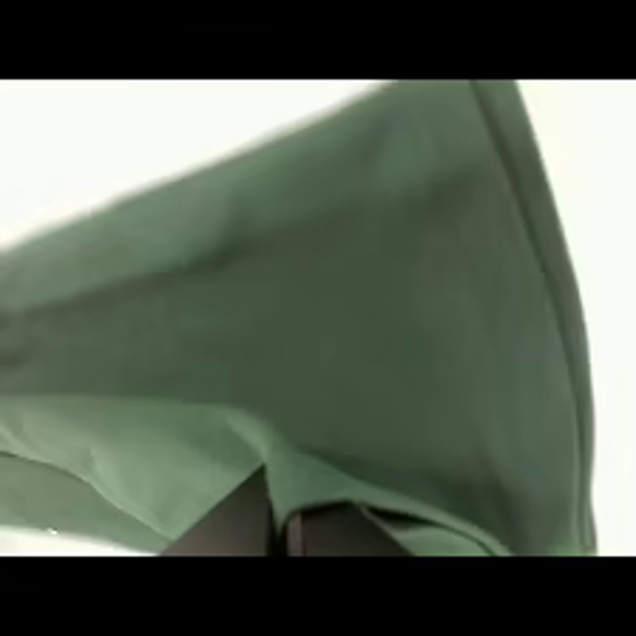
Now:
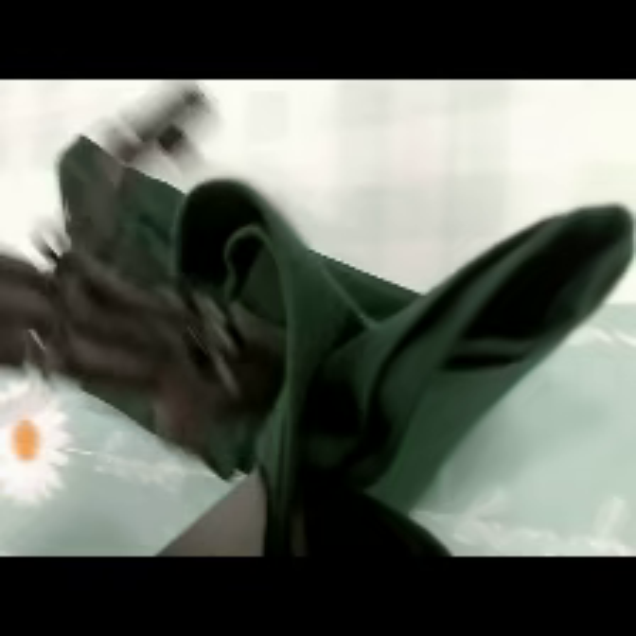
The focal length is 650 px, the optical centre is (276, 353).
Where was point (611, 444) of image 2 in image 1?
out of view
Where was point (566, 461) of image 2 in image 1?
out of view
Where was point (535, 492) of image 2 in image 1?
out of view
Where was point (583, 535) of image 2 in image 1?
out of view
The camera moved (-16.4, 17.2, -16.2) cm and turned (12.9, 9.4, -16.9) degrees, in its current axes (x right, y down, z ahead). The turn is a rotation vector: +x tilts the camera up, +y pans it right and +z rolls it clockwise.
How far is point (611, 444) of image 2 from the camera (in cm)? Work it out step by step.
In image 1: out of view, so can't triangulate
Estimated depth ≈ 37.0 cm
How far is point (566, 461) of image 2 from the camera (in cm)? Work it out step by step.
In image 1: out of view, so can't triangulate
Estimated depth ≈ 38.1 cm
